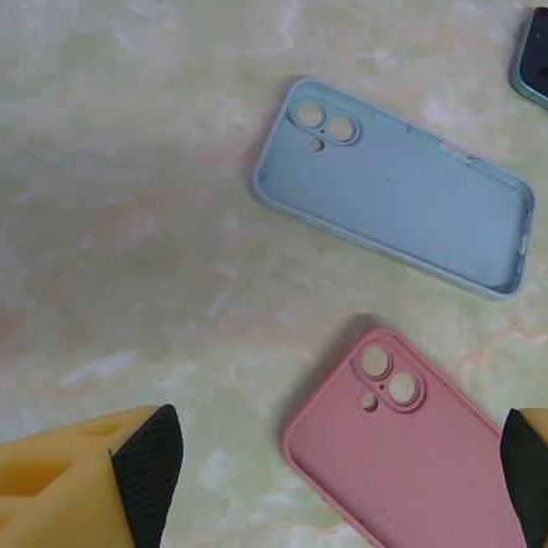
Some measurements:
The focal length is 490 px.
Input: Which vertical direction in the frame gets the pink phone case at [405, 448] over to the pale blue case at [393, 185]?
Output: up
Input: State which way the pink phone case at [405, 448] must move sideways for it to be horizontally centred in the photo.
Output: left
